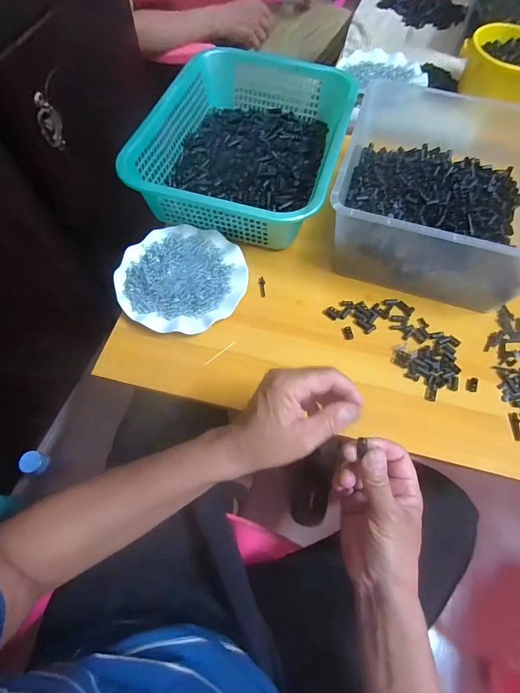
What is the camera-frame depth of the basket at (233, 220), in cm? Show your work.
Opposite edges: (119, 152), (324, 202)
Actual span across the view ≈ 35.6 cm
Apparent span = √((324 - 119)² + (202 - 152)²) = 211 px
Focal length ≈ 370 px
Depth = focal length × actual span / apparent span = 370 × 35.6 / 211 = 62.4 cm
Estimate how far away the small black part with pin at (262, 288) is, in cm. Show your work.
Opposite edges: (261, 276), (262, 297)
Actual span across the view ≈ 3.2 cm
Apparent span = √((262 - 261)² + (297 - 276)²) = 21 px
Depth = focal length × actual span / apparent span = 370 × 3.2 / 21 = 56.4 cm
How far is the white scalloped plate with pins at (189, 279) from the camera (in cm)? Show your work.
Opposite edges: (113, 279), (248, 279)
Actual span across the view ≈ 19.6 cm
Apparent span = 248 - 113 = 135 px
Depth = focal length × actual span / apparent span = 370 × 19.6 / 135 = 53.7 cm
